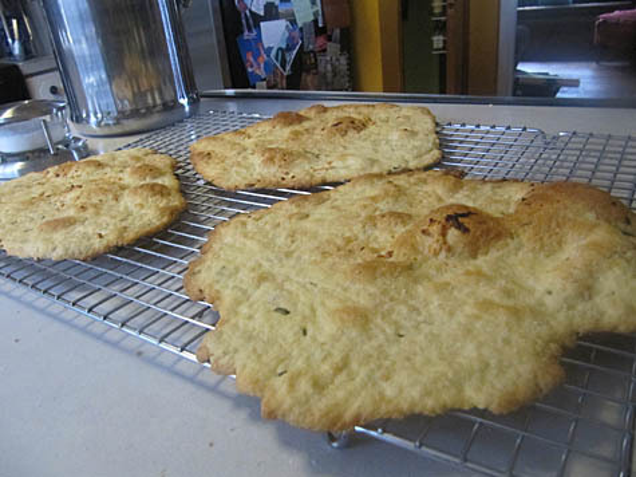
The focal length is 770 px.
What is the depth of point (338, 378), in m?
0.44
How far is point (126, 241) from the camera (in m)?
0.58
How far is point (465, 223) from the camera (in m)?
0.53
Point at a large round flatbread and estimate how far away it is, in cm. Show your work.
Location: (319, 146)
Edge pixels: (193, 162), (434, 133)
Size in pixels = √((434 − 193)² + (162 − 133)²) = 243 px
True size ≈ 22.0 cm
Depth = focal length × true size ÷ size in pixels = 770 × 22.0 ÷ 243 = 69.7 cm
